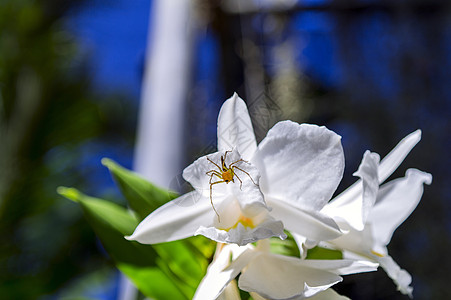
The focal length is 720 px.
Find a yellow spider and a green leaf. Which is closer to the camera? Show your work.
Yellow spider: at (225, 175), depth: about 23.9 cm
Green leaf: at (138, 189), depth: about 29.2 cm
Compare the depths: 23.9 < 29.2
Closer: yellow spider
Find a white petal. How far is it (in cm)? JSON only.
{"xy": [384, 166], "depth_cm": 26.6}
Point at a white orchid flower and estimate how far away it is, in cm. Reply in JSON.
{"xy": [244, 182], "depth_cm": 23.8}
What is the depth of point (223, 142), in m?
0.249
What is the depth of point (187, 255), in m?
0.291
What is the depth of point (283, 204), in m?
0.246
